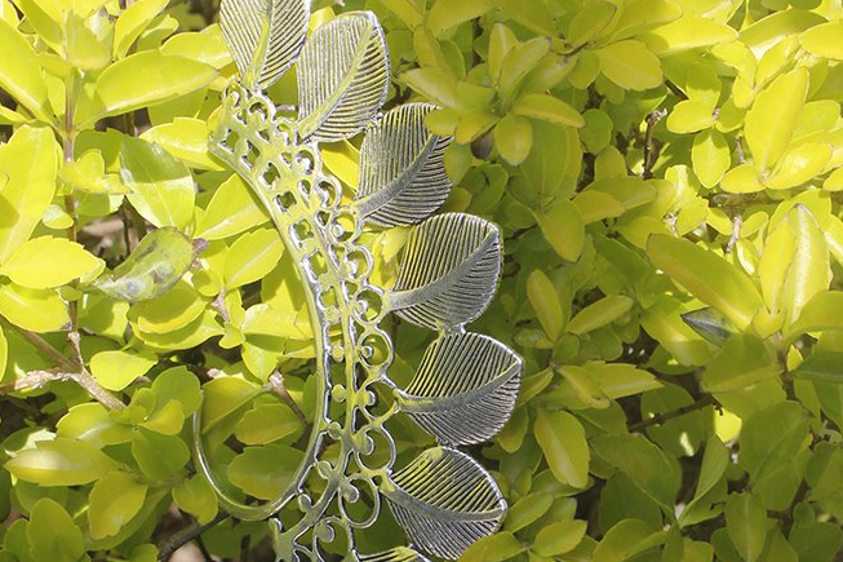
Where along the depth axis is the metal leaf ornament, counting from the camera?
A) 188mm
B) 277mm
C) 127mm
=> B
The metal leaf ornament @ (364, 335) and the green leaf @ (142, 84): distance?
A) 13mm
B) 52mm
C) 6mm
D) 26mm
=> B
Estimate how far from the lens the green leaf @ (142, 84) is.
A) 201mm
B) 282mm
C) 398mm
D) 560mm
=> B
What's the camera's distance to pixel (639, 474)?
A) 2543mm
B) 286mm
C) 1228mm
D) 593mm
=> B
What is the direct line distance between the feather-shaped metal leaf @ (264, 16) and pixel (634, 452)?
A) 92mm
B) 31mm
C) 54mm
=> A
From pixel (273, 191), how far is pixel (639, 474)?
A) 122mm
B) 73mm
=> B
what is distance of the feather-shaped metal leaf @ (264, 16) to the camera
A) 139mm
B) 295mm
C) 626mm
D) 1328mm
=> B
How far does pixel (634, 452) lie from the point of view of this shot?
A) 286mm
B) 495mm
C) 856mm
D) 166mm
=> A
